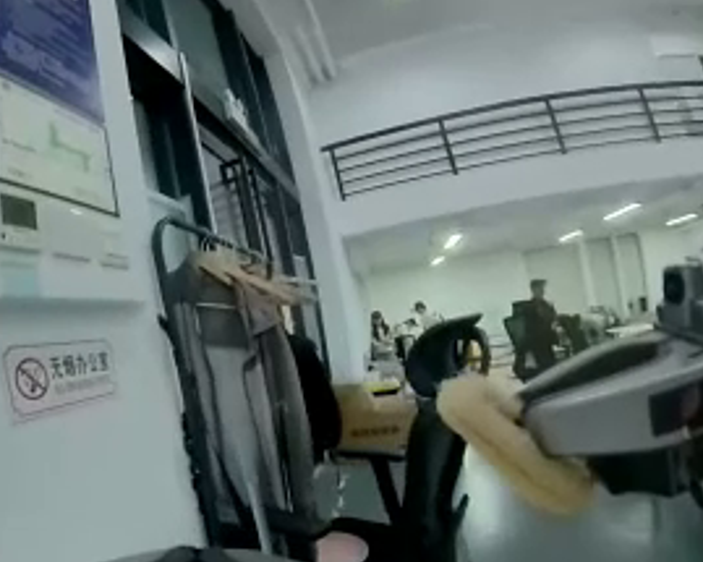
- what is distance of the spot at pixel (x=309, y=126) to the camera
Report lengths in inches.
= 188.8
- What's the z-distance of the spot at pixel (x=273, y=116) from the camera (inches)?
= 172.6
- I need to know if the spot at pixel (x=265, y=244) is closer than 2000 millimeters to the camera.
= no
